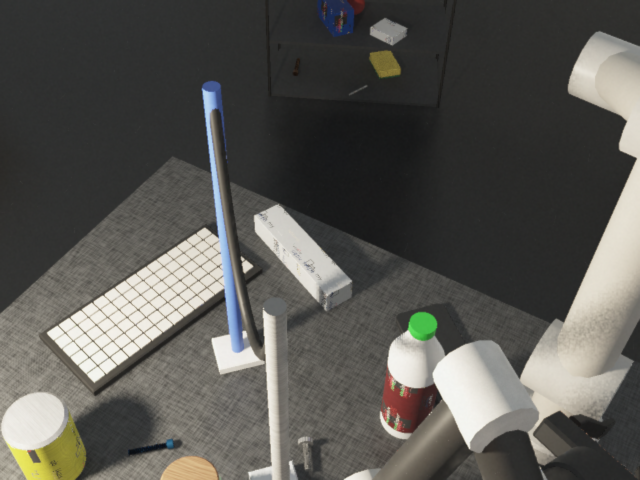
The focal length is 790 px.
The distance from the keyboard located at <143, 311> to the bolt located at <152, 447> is 8.2 inches.
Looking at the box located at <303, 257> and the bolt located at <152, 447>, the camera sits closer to the bolt.
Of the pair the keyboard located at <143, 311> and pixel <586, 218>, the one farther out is pixel <586, 218>.
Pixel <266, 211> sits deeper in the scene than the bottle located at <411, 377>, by 12.6 inches.
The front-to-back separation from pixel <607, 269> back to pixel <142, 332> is 12.1 inches.
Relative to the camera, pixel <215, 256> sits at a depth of 46.9 inches.
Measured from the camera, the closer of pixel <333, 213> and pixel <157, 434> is pixel <157, 434>.
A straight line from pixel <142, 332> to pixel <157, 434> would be 6.1 inches long.
